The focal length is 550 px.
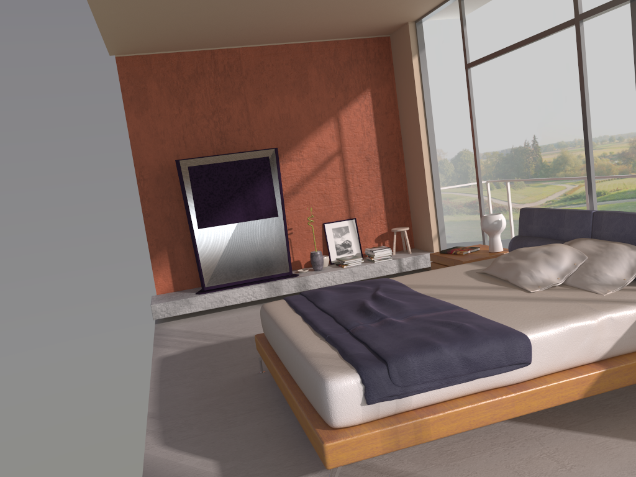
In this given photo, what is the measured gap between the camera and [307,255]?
7.26 metres

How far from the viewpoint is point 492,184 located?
75.1 ft

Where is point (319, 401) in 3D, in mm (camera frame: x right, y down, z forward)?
(7, 766, 2588)

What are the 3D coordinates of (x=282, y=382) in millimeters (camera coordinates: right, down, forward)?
(-209, 858, 3274)

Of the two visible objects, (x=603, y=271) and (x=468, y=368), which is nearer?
(x=468, y=368)

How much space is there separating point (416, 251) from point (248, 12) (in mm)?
3662

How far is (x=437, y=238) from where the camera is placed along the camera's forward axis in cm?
710

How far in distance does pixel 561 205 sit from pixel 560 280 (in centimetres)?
2024

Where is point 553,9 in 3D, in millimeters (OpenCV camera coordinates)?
(8946, -8733, 20961)

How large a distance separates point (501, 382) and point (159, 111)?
5.31 m

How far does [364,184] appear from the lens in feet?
24.3

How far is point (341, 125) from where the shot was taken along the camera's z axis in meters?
7.24

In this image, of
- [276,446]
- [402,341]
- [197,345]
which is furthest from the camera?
[197,345]

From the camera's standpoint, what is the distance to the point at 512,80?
2195 cm

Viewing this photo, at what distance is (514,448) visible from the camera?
2.76 metres

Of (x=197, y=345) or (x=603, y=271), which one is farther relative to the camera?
(x=197, y=345)

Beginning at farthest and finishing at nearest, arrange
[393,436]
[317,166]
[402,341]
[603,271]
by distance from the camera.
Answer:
1. [317,166]
2. [603,271]
3. [402,341]
4. [393,436]

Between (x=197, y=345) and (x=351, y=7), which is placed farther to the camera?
(x=351, y=7)

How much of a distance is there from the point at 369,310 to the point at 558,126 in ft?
68.7

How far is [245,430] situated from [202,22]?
13.5 feet

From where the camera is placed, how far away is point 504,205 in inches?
900

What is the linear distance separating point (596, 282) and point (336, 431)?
1879 millimetres

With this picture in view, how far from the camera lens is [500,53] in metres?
5.34
